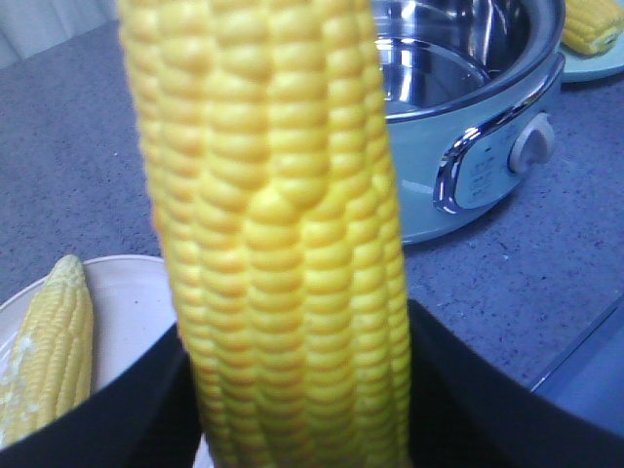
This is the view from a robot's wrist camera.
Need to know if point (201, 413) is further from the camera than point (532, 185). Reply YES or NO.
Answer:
NO
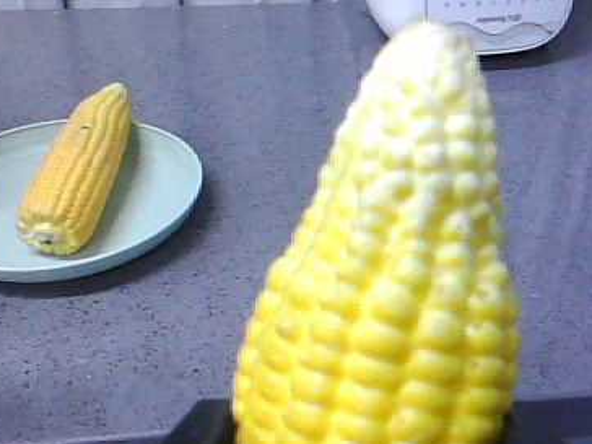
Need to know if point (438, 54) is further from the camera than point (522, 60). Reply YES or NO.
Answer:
NO
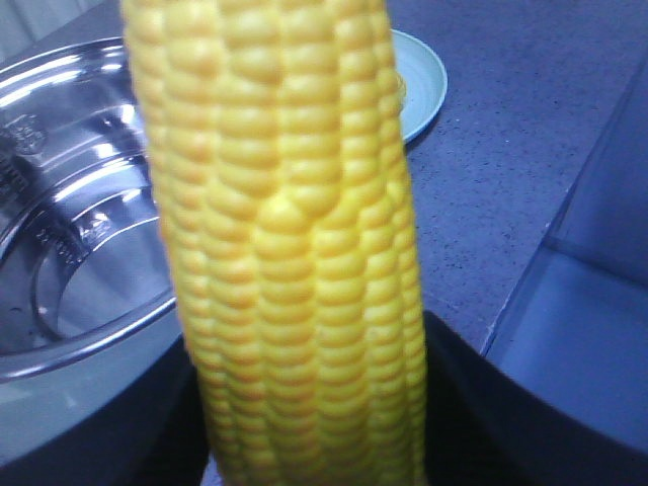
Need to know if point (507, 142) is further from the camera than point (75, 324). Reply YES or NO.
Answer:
YES
